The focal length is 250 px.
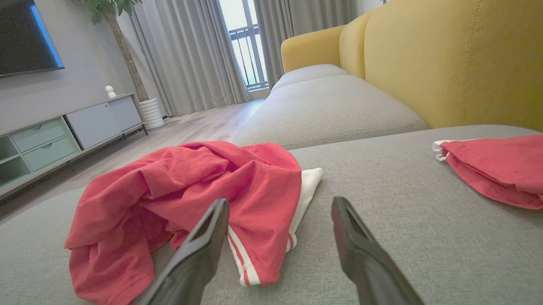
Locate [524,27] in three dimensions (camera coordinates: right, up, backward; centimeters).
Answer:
(47.7, 23.7, -47.3)

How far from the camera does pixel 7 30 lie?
2.06m

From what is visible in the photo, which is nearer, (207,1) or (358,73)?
(358,73)

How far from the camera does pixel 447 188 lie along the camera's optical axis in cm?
26.7

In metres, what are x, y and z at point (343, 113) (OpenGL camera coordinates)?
(0.203, 0.109, -0.722)

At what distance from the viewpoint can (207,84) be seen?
3.97m

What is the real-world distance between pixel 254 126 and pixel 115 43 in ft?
11.36

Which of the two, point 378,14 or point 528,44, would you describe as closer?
point 528,44

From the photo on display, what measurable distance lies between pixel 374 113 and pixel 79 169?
2.58m

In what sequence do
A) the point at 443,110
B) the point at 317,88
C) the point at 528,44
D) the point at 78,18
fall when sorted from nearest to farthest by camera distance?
the point at 528,44
the point at 443,110
the point at 317,88
the point at 78,18

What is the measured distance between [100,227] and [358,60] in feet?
5.60

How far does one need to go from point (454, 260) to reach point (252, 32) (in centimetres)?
398.9

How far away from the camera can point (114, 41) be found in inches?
132.58

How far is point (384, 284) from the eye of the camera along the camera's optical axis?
6.3cm

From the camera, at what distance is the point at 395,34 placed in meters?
0.93

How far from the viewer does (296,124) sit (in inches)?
28.77

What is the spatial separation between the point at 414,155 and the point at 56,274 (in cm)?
48.0

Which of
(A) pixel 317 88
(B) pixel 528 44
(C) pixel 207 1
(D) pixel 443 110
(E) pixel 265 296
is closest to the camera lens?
(E) pixel 265 296

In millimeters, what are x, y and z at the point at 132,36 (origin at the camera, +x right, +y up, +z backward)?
(-1933, 1606, -3736)

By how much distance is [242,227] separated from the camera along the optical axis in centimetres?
21.6

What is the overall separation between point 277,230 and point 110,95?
3365 mm

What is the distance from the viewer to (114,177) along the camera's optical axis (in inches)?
9.49
